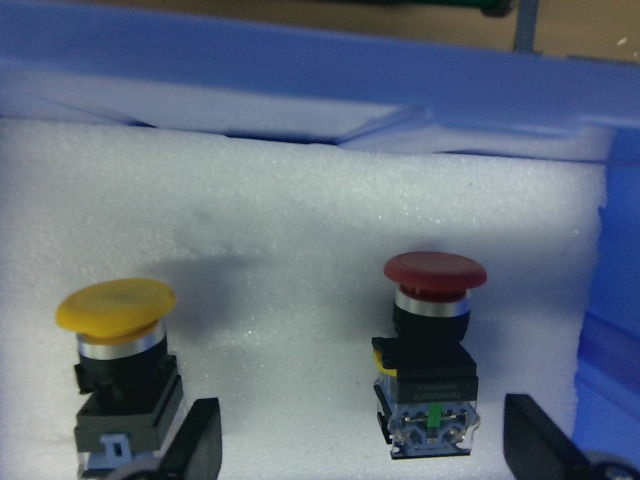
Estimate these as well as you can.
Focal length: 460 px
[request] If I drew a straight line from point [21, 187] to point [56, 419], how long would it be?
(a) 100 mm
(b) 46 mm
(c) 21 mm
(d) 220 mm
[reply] (a)
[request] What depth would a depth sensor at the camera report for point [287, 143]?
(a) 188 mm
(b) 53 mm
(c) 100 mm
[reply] (a)
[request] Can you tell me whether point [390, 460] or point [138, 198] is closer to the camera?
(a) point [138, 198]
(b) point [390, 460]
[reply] (a)
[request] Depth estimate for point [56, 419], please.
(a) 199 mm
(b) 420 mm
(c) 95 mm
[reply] (a)
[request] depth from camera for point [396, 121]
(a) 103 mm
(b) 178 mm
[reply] (a)
